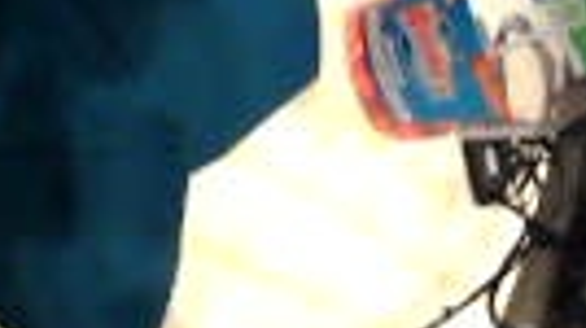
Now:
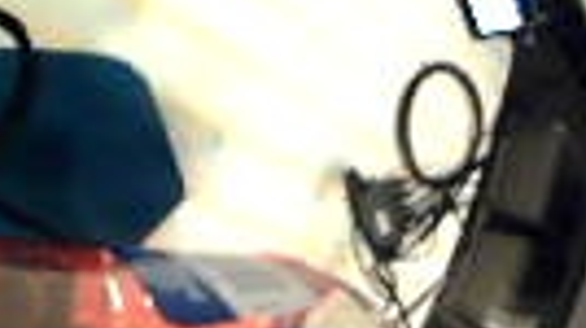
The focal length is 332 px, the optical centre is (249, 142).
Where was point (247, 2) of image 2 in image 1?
out of view
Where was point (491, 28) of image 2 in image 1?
out of view
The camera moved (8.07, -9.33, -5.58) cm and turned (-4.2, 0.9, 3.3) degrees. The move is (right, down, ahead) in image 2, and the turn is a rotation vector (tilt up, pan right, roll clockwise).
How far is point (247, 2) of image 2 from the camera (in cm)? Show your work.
Same point in image 1: out of view, so can't triangulate
Estimated depth ≈ 28.0 cm
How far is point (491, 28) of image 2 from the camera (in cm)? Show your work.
Same point in image 1: out of view, so can't triangulate
Estimated depth ≈ 35.0 cm
